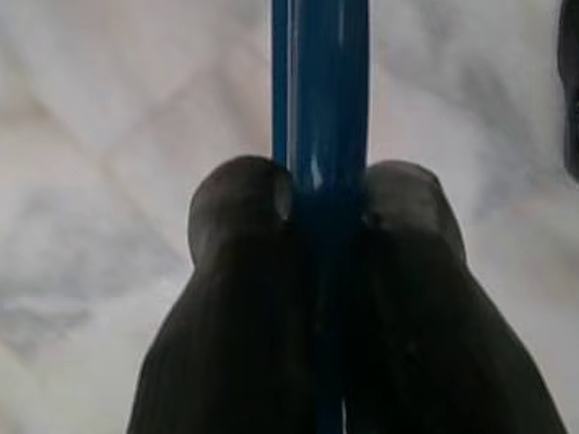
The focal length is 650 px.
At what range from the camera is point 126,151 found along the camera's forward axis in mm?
631

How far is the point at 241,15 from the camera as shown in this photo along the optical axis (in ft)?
1.882

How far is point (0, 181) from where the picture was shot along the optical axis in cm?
65.4

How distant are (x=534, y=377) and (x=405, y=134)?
0.546 meters

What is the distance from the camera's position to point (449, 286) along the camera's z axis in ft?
0.234

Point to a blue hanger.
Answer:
(329, 23)

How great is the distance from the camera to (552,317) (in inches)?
25.41

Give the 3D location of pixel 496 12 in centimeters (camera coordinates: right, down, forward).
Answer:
(18.0, -17.8, 56.1)

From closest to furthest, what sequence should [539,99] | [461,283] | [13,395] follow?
[461,283]
[539,99]
[13,395]

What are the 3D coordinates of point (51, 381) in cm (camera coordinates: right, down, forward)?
(-26.5, 18.3, 72.6)

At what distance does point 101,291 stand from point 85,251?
0.154ft

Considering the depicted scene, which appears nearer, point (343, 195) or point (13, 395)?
point (343, 195)

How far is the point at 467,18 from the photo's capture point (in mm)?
566

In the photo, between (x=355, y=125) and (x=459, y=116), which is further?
(x=459, y=116)

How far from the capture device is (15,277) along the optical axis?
0.684 metres

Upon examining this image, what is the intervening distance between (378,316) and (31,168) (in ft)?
2.090

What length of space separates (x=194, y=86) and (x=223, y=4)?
8.1 cm

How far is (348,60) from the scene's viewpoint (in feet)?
0.260
